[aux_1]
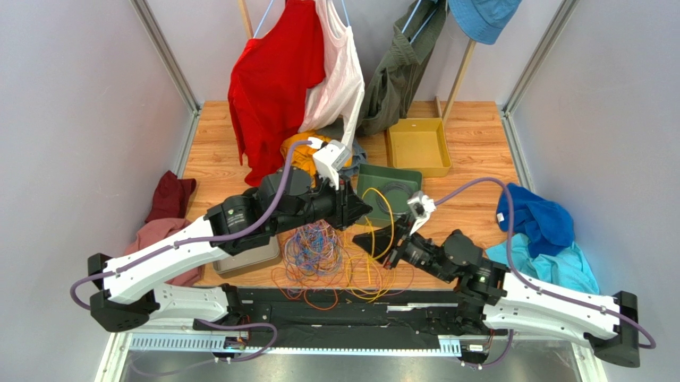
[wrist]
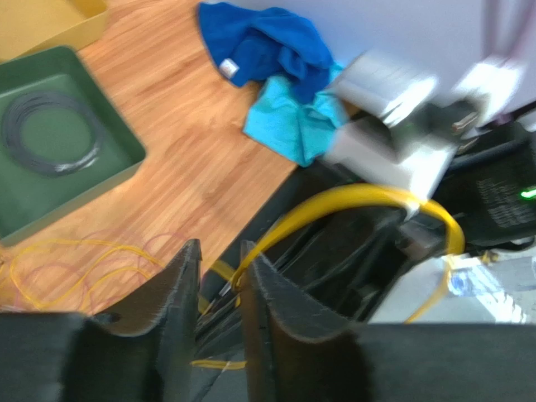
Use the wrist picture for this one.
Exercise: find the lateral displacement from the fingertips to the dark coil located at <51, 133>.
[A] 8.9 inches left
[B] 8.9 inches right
A
